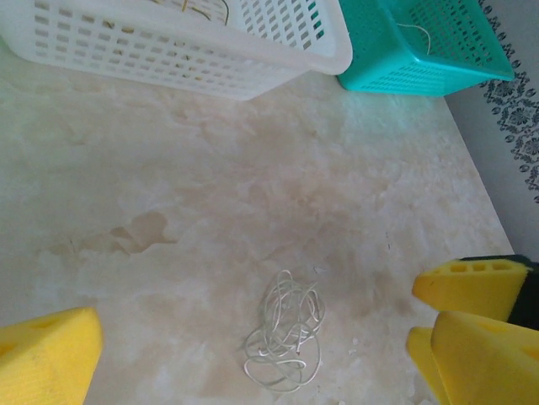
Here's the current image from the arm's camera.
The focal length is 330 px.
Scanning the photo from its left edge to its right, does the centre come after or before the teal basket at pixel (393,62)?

before

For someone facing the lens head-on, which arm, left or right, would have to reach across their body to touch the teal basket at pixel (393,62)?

right

